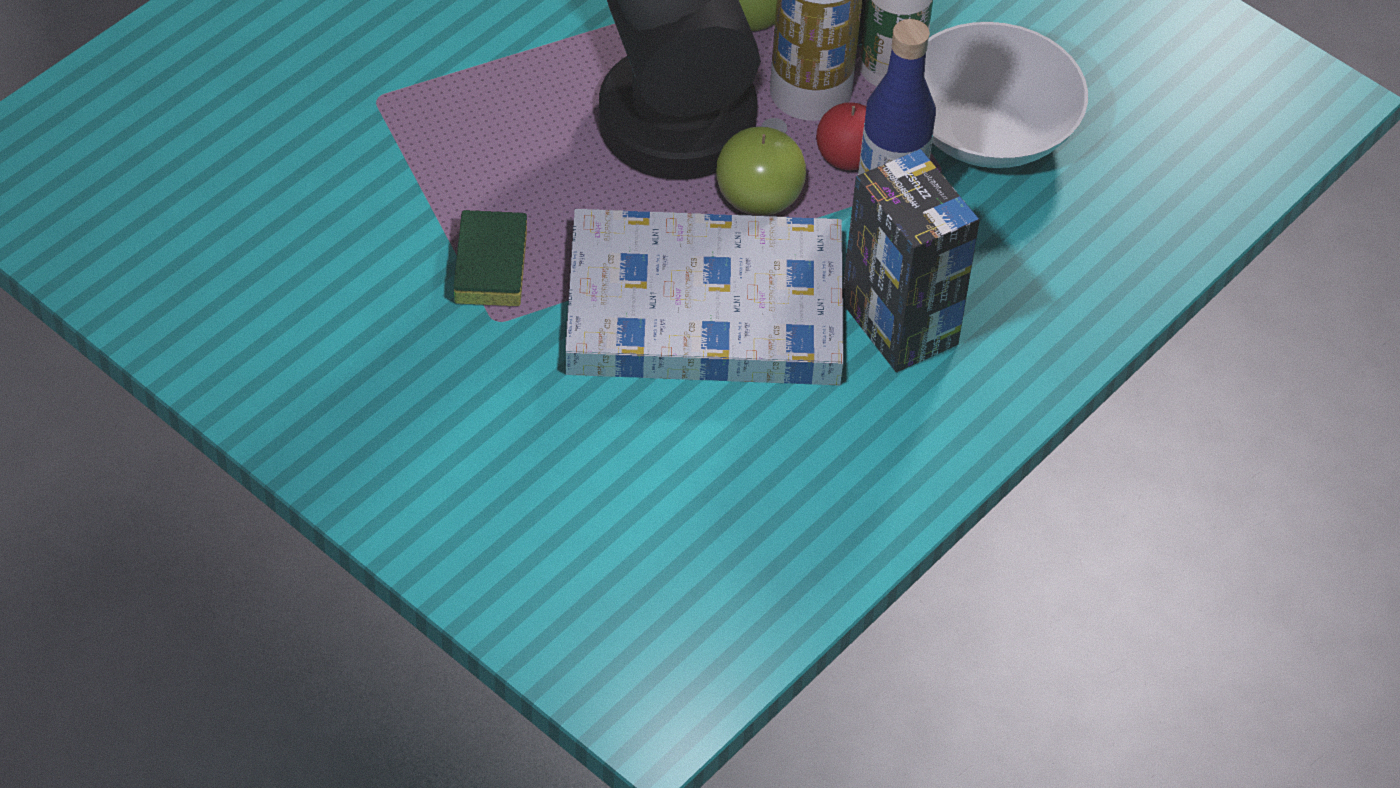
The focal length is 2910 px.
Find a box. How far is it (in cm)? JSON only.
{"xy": [908, 259], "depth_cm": 238.2}
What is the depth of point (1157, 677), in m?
3.347
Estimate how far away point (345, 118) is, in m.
2.652
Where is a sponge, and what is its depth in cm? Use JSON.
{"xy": [490, 258], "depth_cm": 252.4}
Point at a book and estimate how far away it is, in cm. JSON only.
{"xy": [705, 297], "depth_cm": 249.7}
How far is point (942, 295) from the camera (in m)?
2.441
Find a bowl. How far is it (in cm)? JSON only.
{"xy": [1002, 93], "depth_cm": 269.2}
